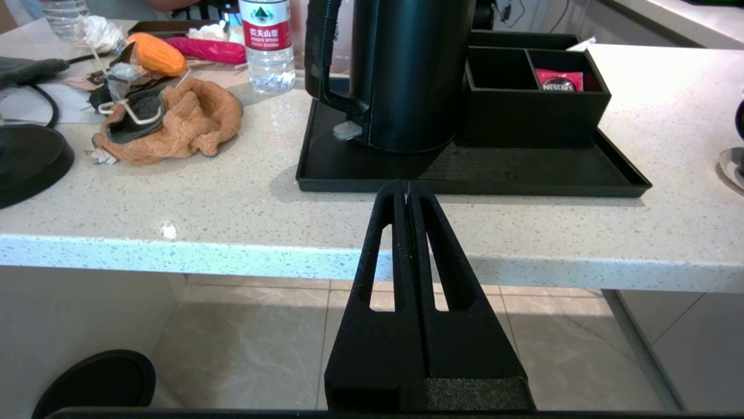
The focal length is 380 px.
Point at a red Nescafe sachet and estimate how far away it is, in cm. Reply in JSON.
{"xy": [554, 80], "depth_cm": 49.3}
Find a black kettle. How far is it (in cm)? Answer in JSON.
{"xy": [399, 105], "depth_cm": 40.7}
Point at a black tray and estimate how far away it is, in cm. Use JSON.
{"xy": [512, 167], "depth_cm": 43.5}
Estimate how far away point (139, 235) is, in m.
0.346
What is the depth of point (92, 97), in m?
0.452
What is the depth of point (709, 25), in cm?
93.0
